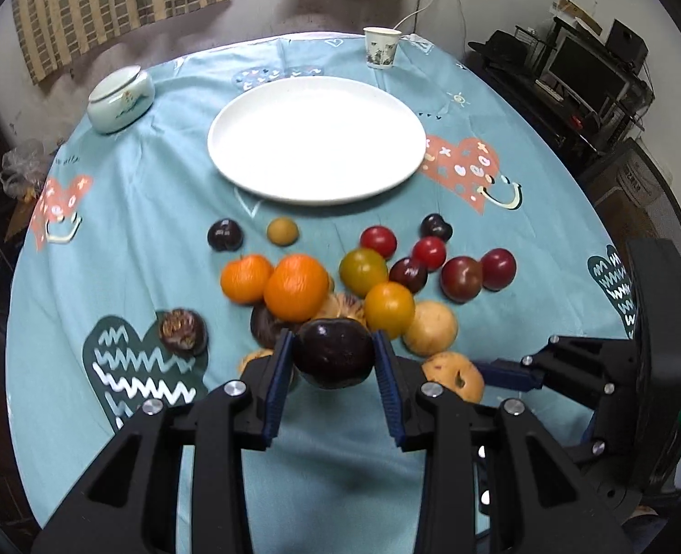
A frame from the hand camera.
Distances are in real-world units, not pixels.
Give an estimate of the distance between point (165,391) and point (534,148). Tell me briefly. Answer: Between point (165,391) and point (534,148), the distance is 591mm.
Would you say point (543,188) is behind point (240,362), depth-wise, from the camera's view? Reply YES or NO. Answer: YES
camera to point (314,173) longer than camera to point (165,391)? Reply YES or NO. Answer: YES
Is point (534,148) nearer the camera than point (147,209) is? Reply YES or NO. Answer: NO
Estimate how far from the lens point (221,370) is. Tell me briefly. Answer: Along the camera's viewing axis, point (221,370) is 195mm out.
